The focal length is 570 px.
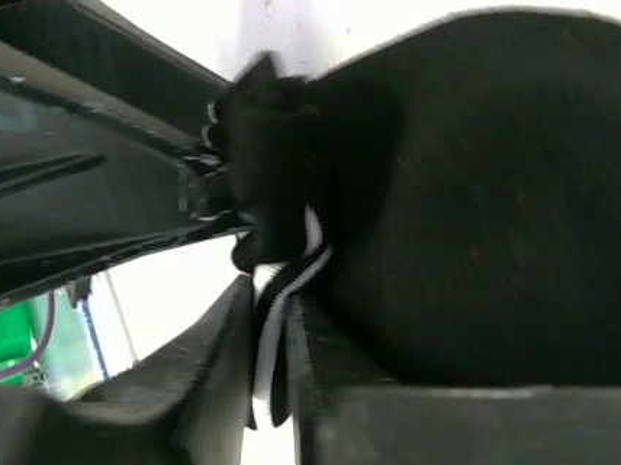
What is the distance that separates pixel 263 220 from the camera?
0.114 m

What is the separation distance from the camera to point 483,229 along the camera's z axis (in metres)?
0.095

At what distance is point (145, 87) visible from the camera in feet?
0.456

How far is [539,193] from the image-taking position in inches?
3.32

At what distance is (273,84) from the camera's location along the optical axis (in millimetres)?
108

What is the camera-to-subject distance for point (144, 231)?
121 millimetres

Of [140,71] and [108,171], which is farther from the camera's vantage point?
[140,71]

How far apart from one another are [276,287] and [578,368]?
0.202 feet

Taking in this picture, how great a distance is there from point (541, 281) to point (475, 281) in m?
0.013

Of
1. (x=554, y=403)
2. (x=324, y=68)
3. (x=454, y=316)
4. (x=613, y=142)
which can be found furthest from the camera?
(x=324, y=68)

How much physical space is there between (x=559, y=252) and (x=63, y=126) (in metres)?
0.090

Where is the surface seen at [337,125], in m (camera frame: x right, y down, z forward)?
(0.005, -0.022, 0.118)

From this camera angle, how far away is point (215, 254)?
0.198m

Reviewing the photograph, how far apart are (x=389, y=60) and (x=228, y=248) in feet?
0.325

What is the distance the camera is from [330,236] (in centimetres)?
12.4

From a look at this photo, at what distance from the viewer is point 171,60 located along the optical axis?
0.136 metres

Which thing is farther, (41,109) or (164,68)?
(164,68)

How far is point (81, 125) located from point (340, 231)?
56 millimetres

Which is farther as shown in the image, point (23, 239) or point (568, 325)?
point (23, 239)

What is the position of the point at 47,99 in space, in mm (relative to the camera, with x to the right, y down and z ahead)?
(-49, -25, 103)

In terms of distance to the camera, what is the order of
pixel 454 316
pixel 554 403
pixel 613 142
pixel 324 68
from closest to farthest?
pixel 554 403
pixel 613 142
pixel 454 316
pixel 324 68

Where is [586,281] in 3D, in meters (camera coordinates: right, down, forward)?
(0.040, 0.007, 0.083)
